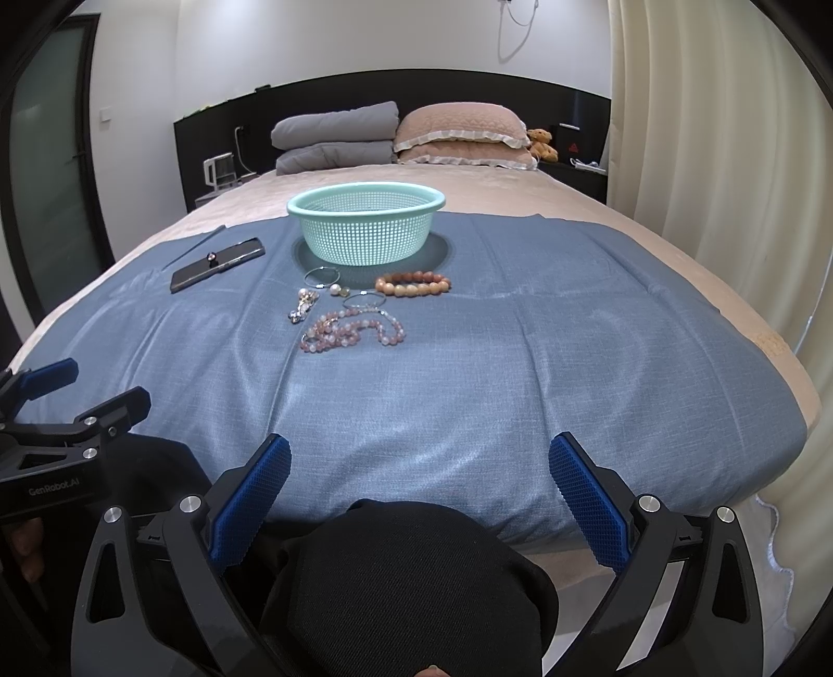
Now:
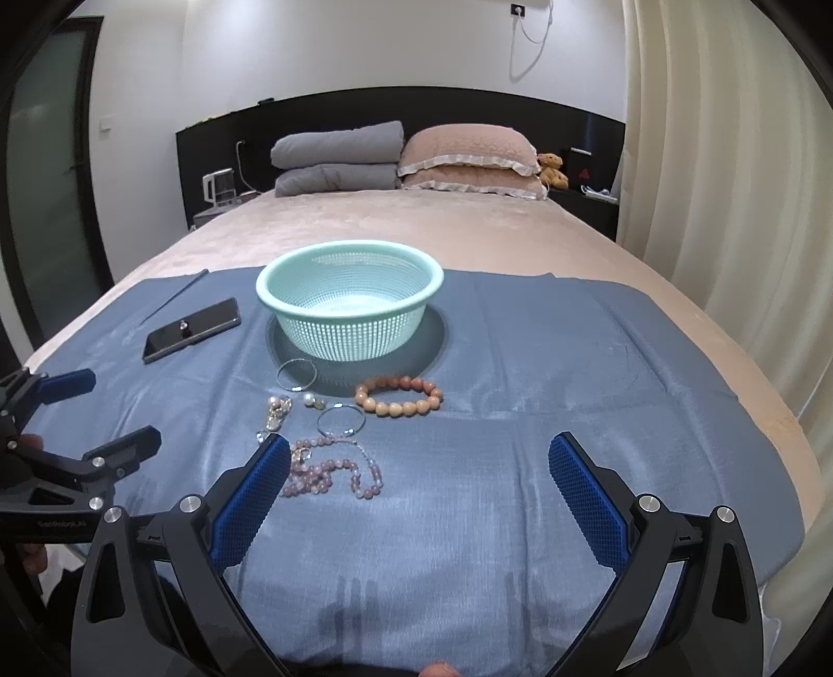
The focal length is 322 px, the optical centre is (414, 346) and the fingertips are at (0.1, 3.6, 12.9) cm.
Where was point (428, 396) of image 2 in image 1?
[438, 282]
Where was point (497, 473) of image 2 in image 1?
[504, 327]
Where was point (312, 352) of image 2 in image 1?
[334, 260]
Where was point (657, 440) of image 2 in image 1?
[642, 317]
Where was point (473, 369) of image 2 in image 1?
[475, 269]
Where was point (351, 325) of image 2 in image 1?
[372, 223]
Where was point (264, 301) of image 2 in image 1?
[294, 211]
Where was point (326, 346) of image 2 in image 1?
[348, 250]
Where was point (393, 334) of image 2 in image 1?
[406, 237]
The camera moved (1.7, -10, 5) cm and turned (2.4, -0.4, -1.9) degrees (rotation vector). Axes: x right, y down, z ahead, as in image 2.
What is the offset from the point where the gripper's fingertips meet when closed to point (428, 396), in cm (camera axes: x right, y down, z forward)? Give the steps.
In image 1: (438, 282)
Lens distortion: small
With the camera's turn undone = (438, 282) rotated by (-2.4, 0.4, 1.9) degrees = (442, 297)
Shift in y = 297 - 396 = -99 px
Pixels from centre = 297 - 346 = -49 px
Depth = (focal length * move down - pixels from centre * move ahead) / shift = (322 * (-10) - (-49) * 5) / (-99) = (-3220 - (-245)) / (-99) = -2975 / (-99) = 30.1 cm
Right of the camera = (x - centre x) * depth / focal length = (428 - 414) * 30.1 / 322 = 1.3 cm
Down from the camera = (y - centre y) * depth / focal length = (396 - 346) * 30.1 / 322 = 4.7 cm
Offset = (right, down, depth) - fingertips = (1.3, 4.7, 30.1) - (0.1, 3.6, 12.9) = (1.2, 1.1, 17.2) cm
Would closing now pinch that exact spot? no
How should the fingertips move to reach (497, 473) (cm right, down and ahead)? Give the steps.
In image 1: (504, 327)
Lens distortion: too large to triangulate
Depth ≈ 23.2 cm
Right of the camera ≈ 6.5 cm
Down from the camera ≈ 9.9 cm
Offset = (right, down, depth) - fingertips = (6.5, 9.9, 23.2) - (0.1, 3.6, 12.9) = (6.4, 6.3, 10.3) cm
Would closing now pinch that exact spot? no
